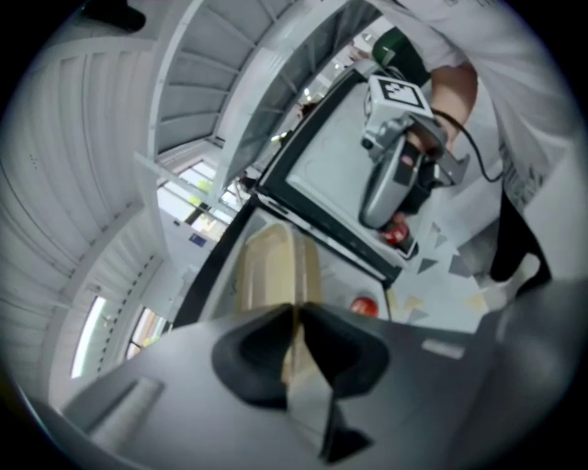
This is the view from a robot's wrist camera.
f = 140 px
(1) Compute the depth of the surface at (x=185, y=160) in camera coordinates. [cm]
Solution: 342.8 centimeters
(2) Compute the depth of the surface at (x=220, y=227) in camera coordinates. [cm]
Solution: 387.8 centimeters
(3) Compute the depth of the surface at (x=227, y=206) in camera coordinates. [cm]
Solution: 65.2 centimeters
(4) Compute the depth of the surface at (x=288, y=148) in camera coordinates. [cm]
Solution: 20.7 centimeters
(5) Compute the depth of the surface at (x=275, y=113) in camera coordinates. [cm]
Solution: 61.1 centimeters
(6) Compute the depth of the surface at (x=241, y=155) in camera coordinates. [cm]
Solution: 56.2 centimeters
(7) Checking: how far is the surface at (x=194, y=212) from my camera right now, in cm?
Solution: 351.7 centimeters
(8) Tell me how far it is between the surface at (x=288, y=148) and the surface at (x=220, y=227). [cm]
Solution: 431.1 centimeters
